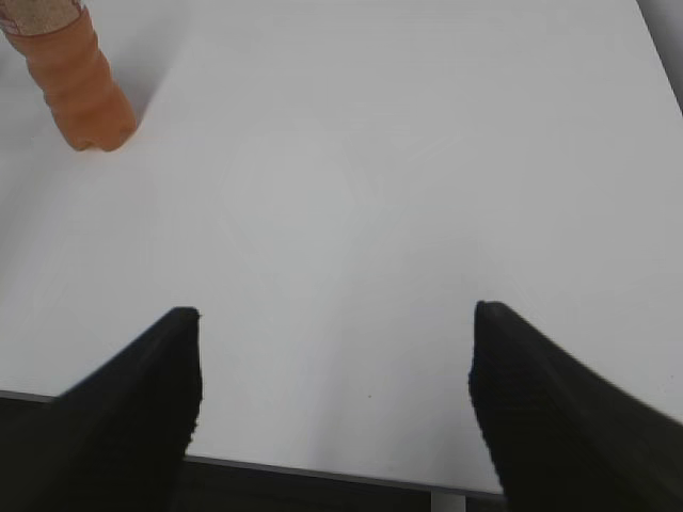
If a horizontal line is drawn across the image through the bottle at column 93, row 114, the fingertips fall below it.
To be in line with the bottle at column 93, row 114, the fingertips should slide 0.194 m left.
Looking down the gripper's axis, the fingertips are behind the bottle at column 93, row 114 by 0.340 m.
